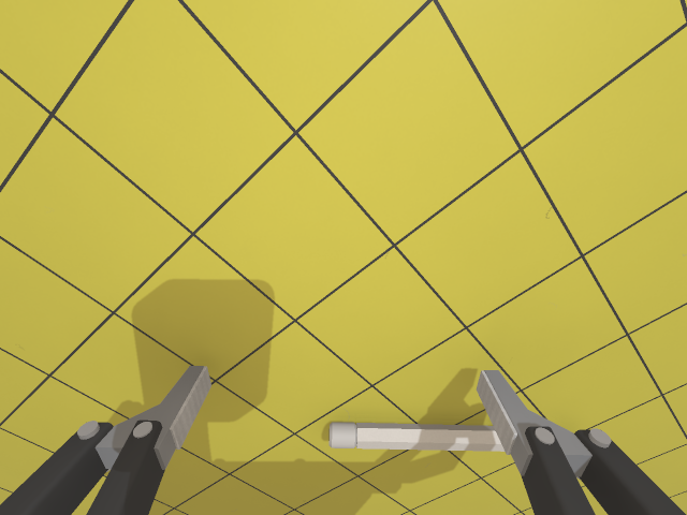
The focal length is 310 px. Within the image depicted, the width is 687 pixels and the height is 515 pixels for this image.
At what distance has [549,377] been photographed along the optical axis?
123mm

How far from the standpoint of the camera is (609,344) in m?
0.116

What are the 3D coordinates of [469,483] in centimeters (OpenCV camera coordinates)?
(6.3, 11.2, 15.4)

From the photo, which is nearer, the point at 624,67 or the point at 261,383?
the point at 624,67

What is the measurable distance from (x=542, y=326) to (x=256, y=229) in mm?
105

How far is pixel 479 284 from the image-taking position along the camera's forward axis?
103mm

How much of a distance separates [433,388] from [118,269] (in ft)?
0.393

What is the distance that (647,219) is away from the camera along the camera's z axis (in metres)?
0.094

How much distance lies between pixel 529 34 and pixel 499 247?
0.055 m

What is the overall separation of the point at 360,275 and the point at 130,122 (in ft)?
0.245

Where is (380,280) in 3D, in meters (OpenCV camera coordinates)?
(0.012, 0.008, 0.101)

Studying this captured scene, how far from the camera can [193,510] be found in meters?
0.159

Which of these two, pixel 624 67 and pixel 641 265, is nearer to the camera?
pixel 624 67

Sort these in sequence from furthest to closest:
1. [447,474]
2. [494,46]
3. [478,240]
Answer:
[447,474]
[478,240]
[494,46]

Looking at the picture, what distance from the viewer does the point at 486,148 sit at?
84 millimetres

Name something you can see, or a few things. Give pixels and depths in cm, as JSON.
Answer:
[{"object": "pencil", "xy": [413, 437], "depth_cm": 12.6}]

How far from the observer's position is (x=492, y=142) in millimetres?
83

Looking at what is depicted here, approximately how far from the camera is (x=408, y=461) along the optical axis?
14.5 cm
